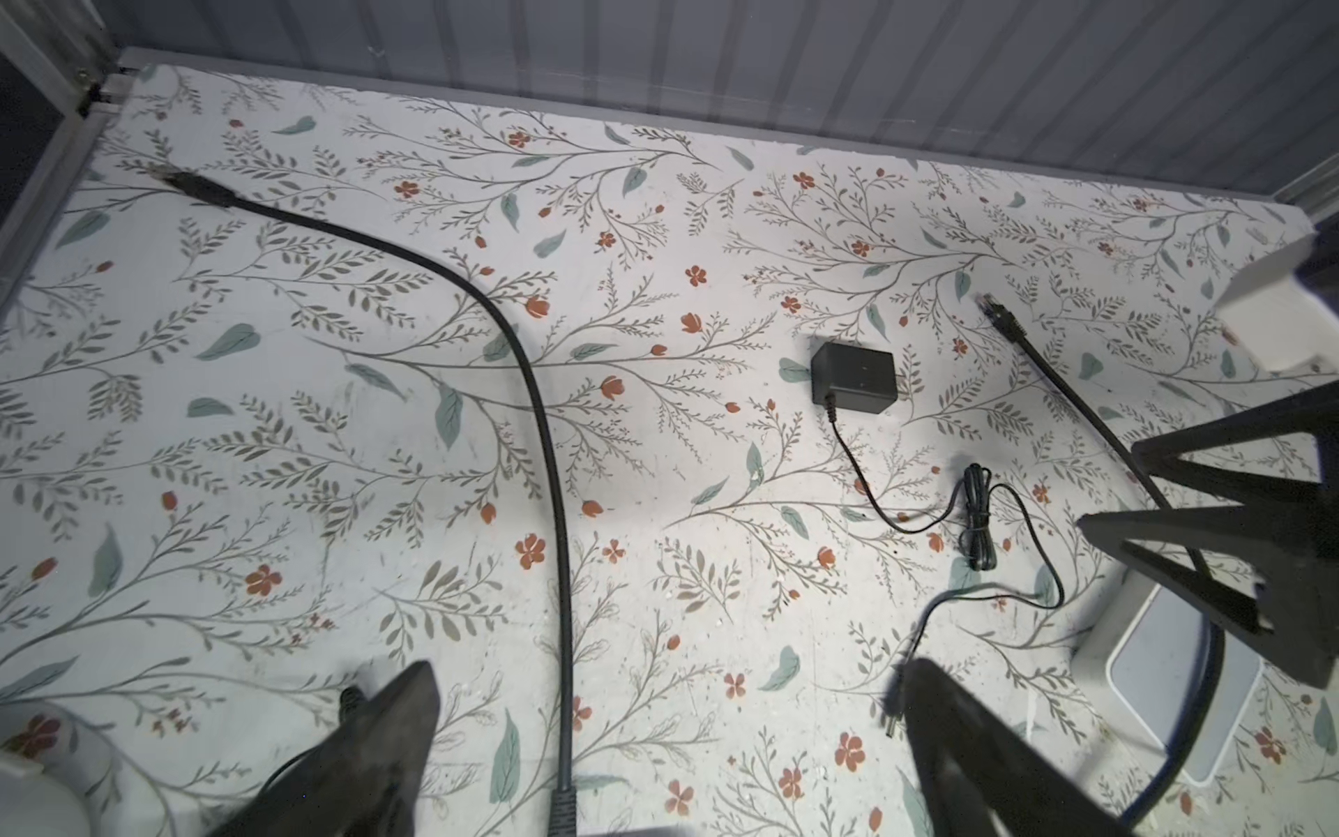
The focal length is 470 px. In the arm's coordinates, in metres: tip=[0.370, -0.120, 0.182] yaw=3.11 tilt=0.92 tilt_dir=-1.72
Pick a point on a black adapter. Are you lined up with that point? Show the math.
Black adapter: at (853, 373)
Where the gripper would land, going straight down: (615, 672)
Error right in the image ~ 0.147 m
Error up in the image ~ 0.164 m
Image right, in the arm's axes = (cos(yaw), sin(yaw)) = (cos(3.11), sin(3.11)) = (-1.000, 0.032)
Image up, in the arm's axes = (-sin(yaw), cos(yaw)) = (-0.032, -1.000)
Move = error right * image right + error up * image up = 0.147 * (-1.000, 0.032) + 0.164 * (-0.032, -1.000) = (-0.152, -0.159) m
Target = tip + move = (0.370, -0.120) + (-0.152, -0.159) = (0.218, -0.279) m
Distance to move = sqrt((-0.152)**2 + (-0.159)**2) = 0.220 m
Lined up (within 0.02 m)? 0.220 >= 0.02, so no
